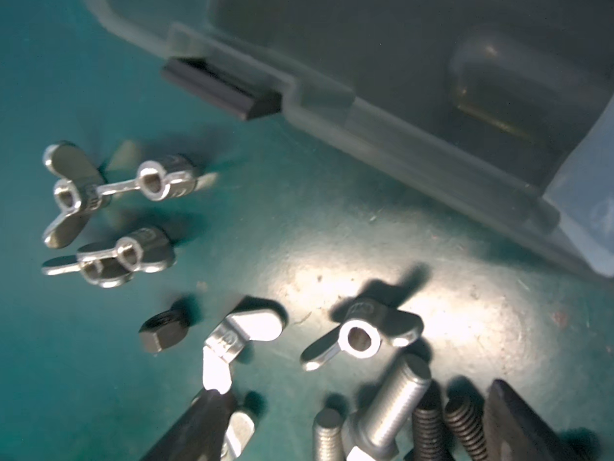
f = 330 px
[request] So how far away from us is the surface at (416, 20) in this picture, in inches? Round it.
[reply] 4 in
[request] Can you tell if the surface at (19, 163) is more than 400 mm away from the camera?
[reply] no
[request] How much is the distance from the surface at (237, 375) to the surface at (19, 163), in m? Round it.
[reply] 0.17 m
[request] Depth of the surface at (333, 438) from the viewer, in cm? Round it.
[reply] 16 cm
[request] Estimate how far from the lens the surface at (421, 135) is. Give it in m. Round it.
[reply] 0.12 m
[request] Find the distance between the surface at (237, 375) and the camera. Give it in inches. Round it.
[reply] 7 in
